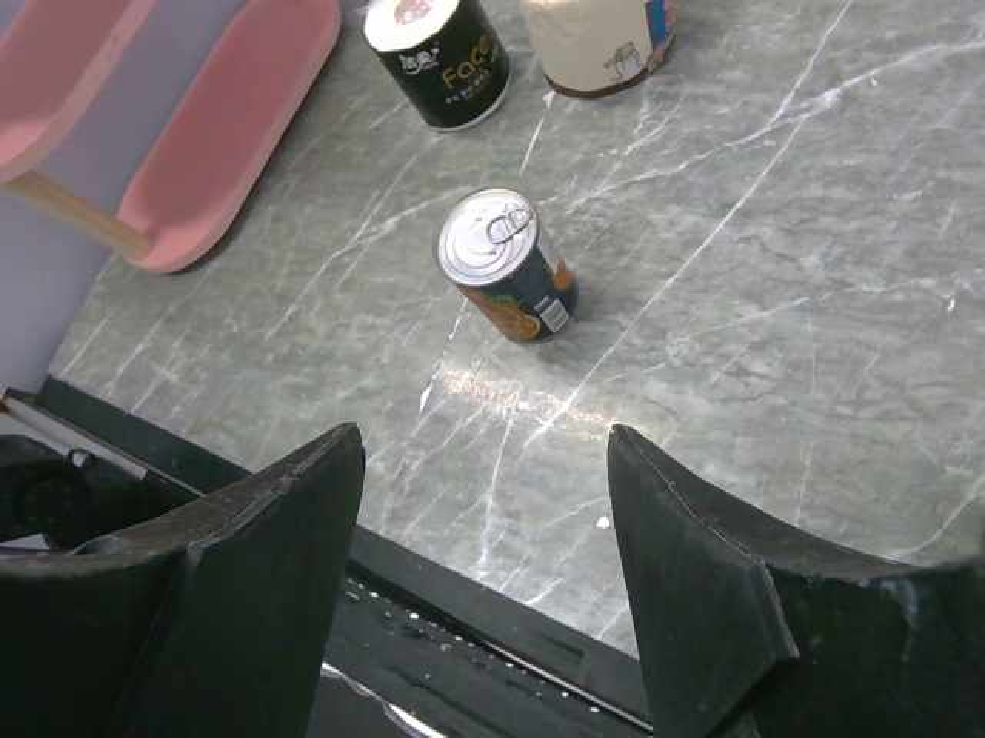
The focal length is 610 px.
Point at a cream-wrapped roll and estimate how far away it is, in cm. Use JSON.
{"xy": [596, 46], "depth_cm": 48.1}
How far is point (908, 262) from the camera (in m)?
0.399
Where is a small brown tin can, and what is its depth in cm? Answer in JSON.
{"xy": [494, 249], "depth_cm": 39.3}
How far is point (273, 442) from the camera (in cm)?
54.7
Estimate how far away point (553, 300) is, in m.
0.435
